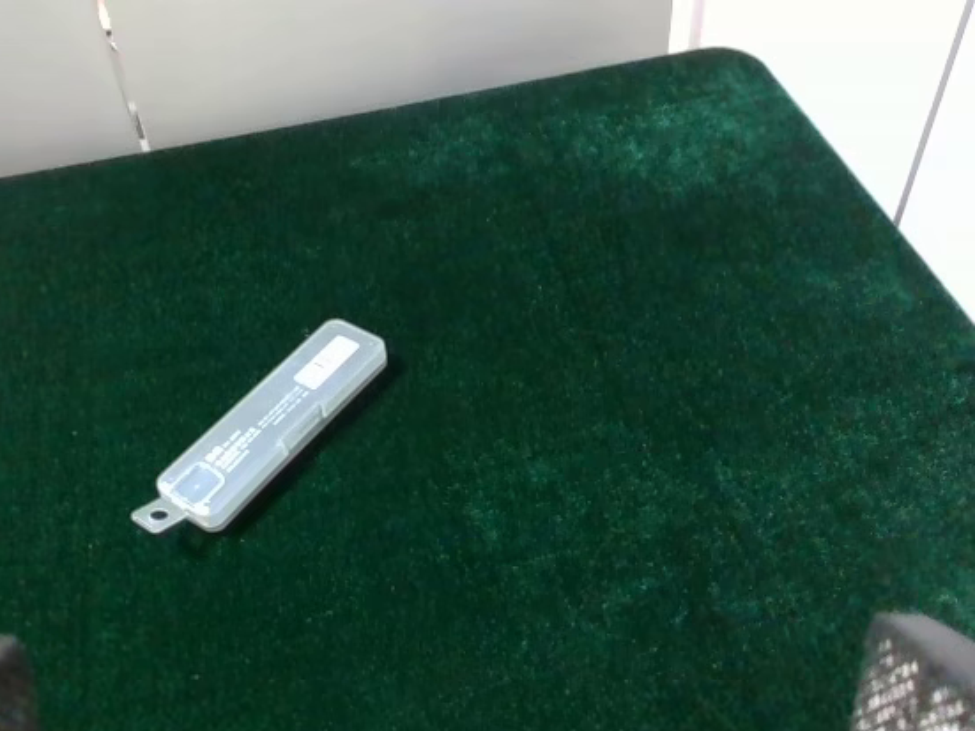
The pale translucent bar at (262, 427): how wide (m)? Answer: 0.039 m or so.
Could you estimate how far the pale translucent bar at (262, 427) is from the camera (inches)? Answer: Close to 19.5 in.
